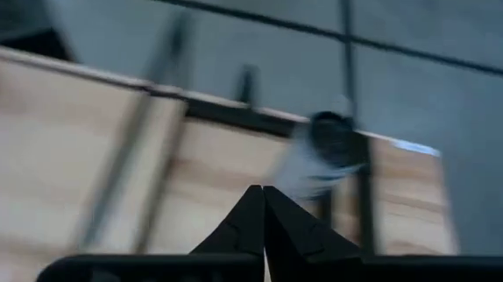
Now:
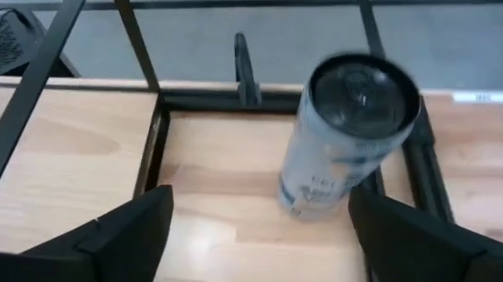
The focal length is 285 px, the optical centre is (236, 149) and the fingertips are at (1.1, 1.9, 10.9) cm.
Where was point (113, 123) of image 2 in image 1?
[145, 120]
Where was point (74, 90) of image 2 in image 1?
[115, 85]
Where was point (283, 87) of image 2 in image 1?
[280, 114]
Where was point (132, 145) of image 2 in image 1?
[159, 140]
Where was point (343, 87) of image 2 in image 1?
[329, 132]
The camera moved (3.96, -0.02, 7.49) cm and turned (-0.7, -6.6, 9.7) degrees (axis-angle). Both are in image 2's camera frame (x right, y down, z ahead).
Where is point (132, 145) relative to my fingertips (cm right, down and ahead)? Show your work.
Match in image 1: (159, 140)
Lens distortion: small
Corrected for the turn = (159, 140) rotated by (0.7, 6.6, -9.7) degrees = (192, 147)
Shift in x = 192 − 132 = 60 px
Pixels from centre = 192 − 236 = -44 px
Depth = (focal length × move right − pixels from centre × move ahead) ÷ shift = (285 × 3.96 − (-44) × 7.49) ÷ 60 = (1128.6 − (-329.56)) ÷ 60 = 1458.16 ÷ 60 = 24.3 cm
Right of the camera = (x − centre x) × depth ÷ focal length = (132 − 236) × 24.3 ÷ 285 = -8.9 cm
Down from the camera = (y − centre y) × depth ÷ focal length = (145 − 149) × 24.3 ÷ 285 = -0.3 cm
From the fingertips = (right, down, depth) − fingertips = (-8.9, -0.3, 24.3) − (1.1, 1.9, 10.9) = (-10.0, -2.2, 13.4) cm
Between the fingers? no
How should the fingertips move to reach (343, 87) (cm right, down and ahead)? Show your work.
Match in image 1: (329, 132)
Lens distortion: small
Corrected for the turn = (329, 132) rotated by (0.7, 6.6, -9.7) degrees = (362, 109)
Shift in y = 109 − 87 = 22 px
Pixels from centre = 109 − 149 = -40 px
Depth = (focal length × move down − pixels from centre × move ahead) ÷ shift = (285 × (-0.02) − (-40) × 7.49) ÷ 22 = (-5.7 − (-299.6)) ÷ 22 = 293.9 ÷ 22 = 13.4 cm
Right of the camera = (x − centre x) × depth ÷ focal length = (343 − 236) × 13.4 ÷ 285 = 5.0 cm
Down from the camera = (y − centre y) × depth ÷ focal length = (87 − 149) × 13.4 ÷ 285 = -2.9 cm
From the fingertips = (right, down, depth) − fingertips = (5.0, -2.9, 13.4) − (1.1, 1.9, 10.9) = (3.9, -4.8, 2.5) cm
Between the fingers? no
